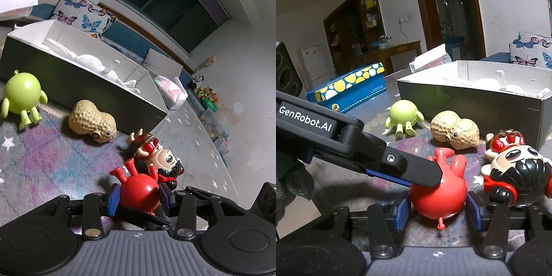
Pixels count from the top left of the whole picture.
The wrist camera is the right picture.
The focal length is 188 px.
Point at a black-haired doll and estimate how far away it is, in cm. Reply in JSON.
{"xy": [521, 170], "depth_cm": 12.3}
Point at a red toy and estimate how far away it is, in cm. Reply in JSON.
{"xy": [438, 195], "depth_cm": 13.5}
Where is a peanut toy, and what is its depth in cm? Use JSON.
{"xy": [455, 132], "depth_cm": 22.4}
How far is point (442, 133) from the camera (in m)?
0.243
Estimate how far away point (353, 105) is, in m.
0.495
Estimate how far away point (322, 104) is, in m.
0.422
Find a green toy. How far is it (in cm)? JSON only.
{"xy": [403, 114], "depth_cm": 28.9}
